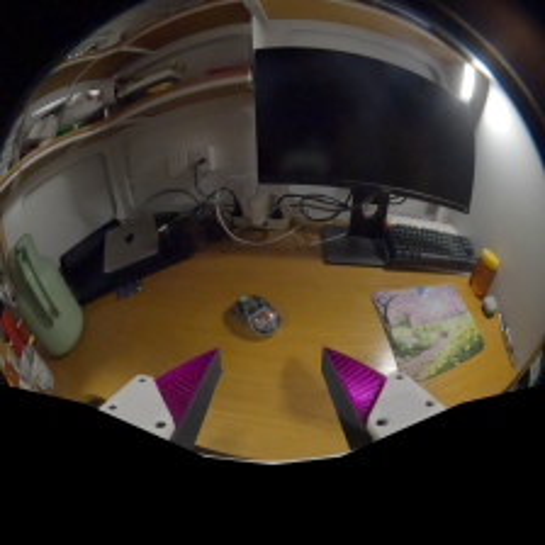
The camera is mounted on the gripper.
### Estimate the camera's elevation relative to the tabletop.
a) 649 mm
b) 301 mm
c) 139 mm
b

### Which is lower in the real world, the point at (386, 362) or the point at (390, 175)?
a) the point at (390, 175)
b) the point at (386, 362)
b

